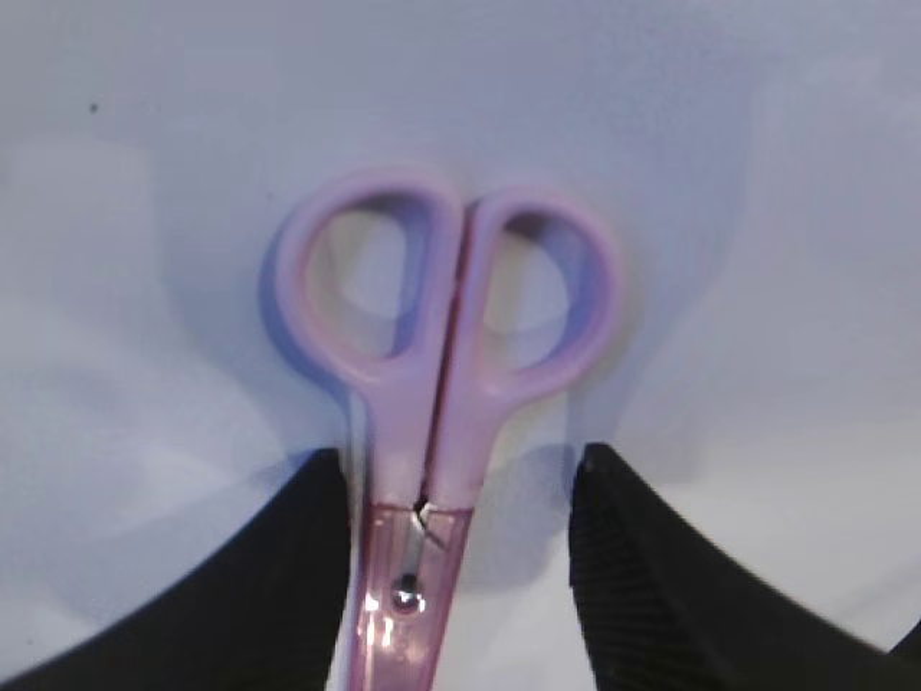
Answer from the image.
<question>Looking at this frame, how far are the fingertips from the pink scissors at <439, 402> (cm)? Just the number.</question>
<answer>1.4</answer>
